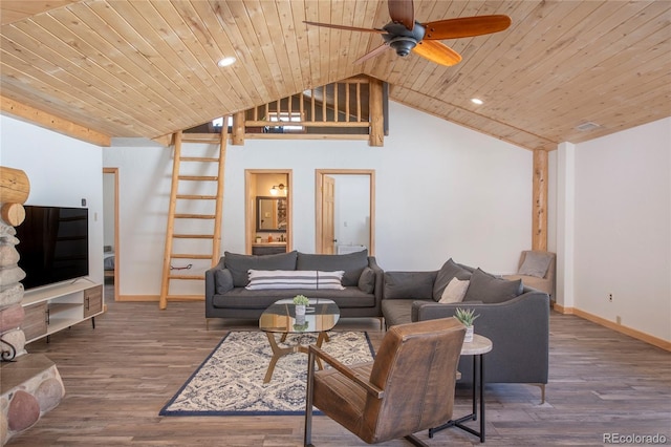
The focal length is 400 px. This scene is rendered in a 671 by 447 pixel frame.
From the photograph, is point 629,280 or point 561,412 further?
point 629,280

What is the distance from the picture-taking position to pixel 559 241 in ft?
19.2

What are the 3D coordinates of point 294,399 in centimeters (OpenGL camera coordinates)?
(-31, -131, -301)

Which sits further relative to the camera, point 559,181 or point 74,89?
point 559,181

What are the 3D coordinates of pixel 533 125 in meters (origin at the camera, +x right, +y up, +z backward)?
(2.67, 1.32, -5.45)

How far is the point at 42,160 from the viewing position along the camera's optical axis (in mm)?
4445

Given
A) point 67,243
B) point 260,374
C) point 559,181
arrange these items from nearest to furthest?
point 260,374 < point 67,243 < point 559,181

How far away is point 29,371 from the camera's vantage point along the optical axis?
2756 millimetres

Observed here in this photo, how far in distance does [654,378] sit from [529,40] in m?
3.06

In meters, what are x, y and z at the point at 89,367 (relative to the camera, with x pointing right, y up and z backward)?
(-2.22, -1.30, -3.64)

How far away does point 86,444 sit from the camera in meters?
2.44

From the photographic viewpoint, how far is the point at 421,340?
191 cm

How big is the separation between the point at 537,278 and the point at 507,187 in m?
1.51

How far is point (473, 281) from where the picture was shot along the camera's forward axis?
146 inches

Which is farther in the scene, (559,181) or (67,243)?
(559,181)

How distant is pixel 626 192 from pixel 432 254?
107 inches

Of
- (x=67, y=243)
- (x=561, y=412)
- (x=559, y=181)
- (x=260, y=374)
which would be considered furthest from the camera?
(x=559, y=181)

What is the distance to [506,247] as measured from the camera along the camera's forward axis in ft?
21.4

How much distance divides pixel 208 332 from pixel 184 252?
211 centimetres

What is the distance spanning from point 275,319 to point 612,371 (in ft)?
9.84

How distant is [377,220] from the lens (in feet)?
21.3

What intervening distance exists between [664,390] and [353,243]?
6.72 metres

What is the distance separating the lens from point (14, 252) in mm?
3057
